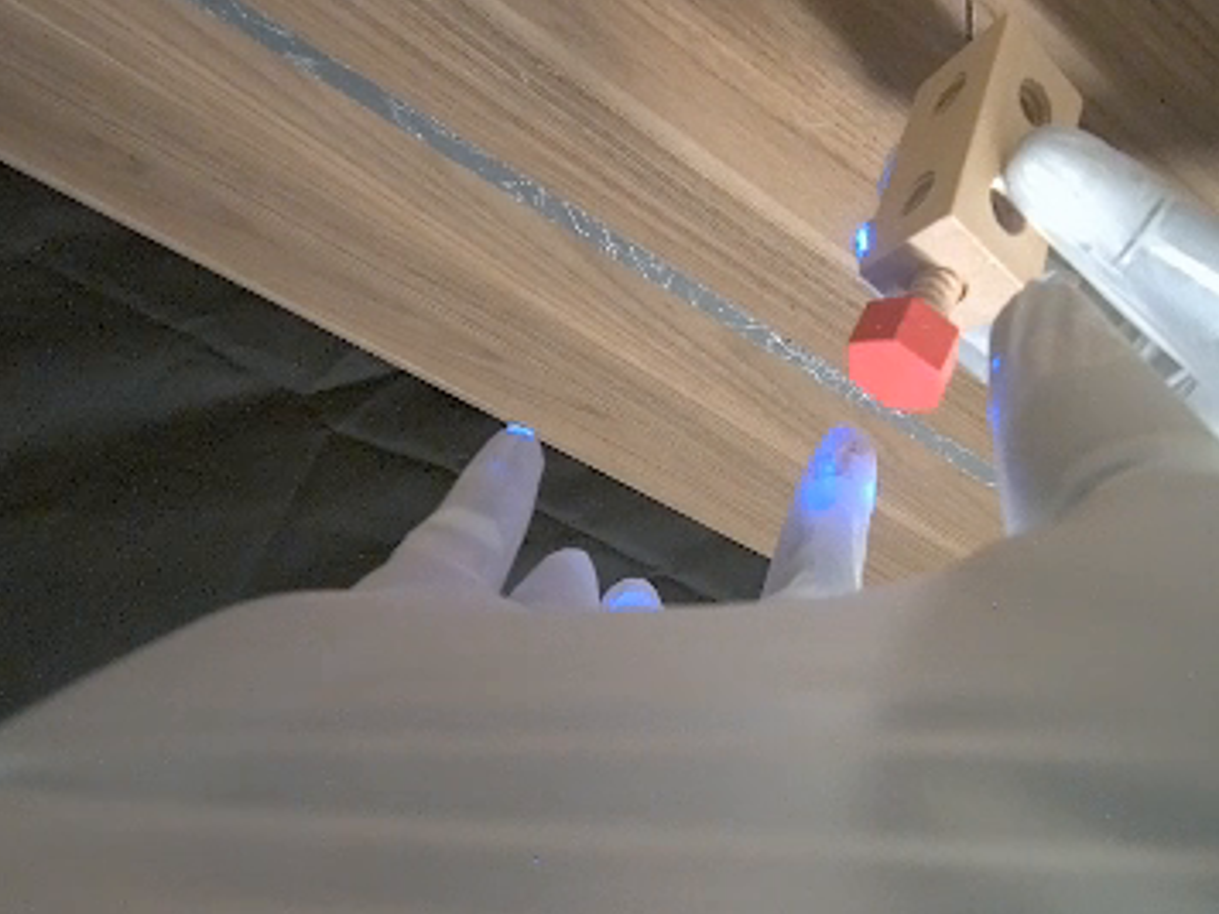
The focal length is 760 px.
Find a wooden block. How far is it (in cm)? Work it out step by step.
Pixel: (998, 94)
Edge pixels: (949, 272), (1030, 29)
Size in the image = sqrt((1030 - 949)**2 + (272 - 29)**2) = 256 px
True size ~ 5.8 cm
Depth = focal length * true size / size in the image = 760 * 5.8 / 256 = 17.2 cm
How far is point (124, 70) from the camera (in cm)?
38.8
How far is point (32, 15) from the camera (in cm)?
37.4
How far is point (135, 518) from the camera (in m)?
0.50
